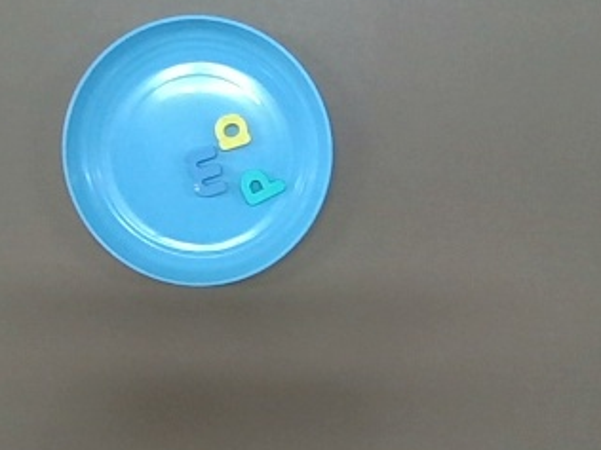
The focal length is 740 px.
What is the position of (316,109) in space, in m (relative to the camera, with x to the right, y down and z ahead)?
(0.011, -0.084, 0.541)

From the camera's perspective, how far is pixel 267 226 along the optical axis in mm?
566

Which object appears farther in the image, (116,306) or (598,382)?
(598,382)

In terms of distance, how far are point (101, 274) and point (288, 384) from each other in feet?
0.571

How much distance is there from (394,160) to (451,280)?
0.107m

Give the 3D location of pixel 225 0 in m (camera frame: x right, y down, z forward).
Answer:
(-0.056, -0.165, 0.547)

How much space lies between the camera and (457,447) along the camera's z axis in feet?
2.018

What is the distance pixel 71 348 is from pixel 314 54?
30.0 centimetres

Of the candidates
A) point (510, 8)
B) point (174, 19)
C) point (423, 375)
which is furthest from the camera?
point (423, 375)

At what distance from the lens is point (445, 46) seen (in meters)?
0.563

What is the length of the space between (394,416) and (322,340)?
0.294ft

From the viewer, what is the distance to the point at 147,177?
0.558m

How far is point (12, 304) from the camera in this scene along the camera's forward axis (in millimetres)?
571

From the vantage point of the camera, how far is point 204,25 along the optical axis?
0.532m

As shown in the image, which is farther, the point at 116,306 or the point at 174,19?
the point at 116,306

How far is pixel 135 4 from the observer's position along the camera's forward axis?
54.3 centimetres

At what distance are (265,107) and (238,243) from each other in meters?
0.106

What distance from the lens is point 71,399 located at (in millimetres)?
587

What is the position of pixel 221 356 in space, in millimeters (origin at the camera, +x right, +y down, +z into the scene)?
(-64, 106, 589)

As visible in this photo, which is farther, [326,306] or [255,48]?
[326,306]

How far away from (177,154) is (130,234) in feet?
0.233

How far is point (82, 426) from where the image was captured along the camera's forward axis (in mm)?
591

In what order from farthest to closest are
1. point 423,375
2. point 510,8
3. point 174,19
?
1. point 423,375
2. point 510,8
3. point 174,19
